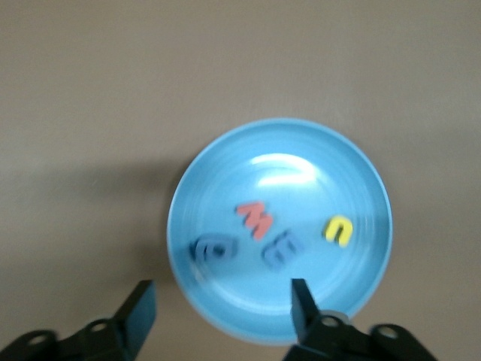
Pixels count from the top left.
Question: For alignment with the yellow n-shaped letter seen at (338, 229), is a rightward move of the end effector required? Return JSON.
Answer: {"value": true}

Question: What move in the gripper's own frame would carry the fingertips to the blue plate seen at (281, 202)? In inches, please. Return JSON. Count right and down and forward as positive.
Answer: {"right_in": 1.9, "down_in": -1.1, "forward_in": 4.2}

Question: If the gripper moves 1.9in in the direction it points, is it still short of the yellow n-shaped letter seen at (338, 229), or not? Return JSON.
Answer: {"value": true}

